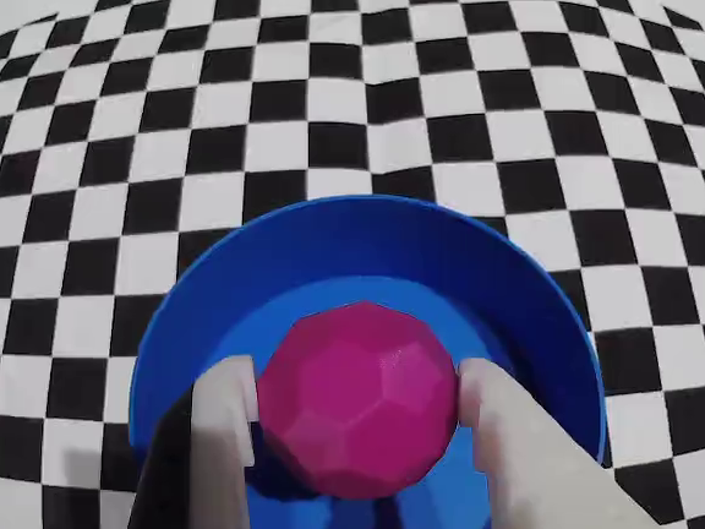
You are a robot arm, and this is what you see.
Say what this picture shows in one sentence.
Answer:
A two-fingered gripper is holding a faceted pink object above a round blue container on a checkered surface.
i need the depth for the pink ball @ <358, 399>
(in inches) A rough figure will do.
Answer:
5
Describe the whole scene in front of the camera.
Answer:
A gripper with two pale fingers holds a faceted, magenta ball-like object over a round blue container. The container sits on a surface covered in a black and white checkered pattern.
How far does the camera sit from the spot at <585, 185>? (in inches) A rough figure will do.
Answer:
8
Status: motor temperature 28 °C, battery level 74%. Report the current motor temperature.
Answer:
The motor temperature is 28 °C.
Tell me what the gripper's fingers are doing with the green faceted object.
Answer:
Holding it, but it's pink, not green.
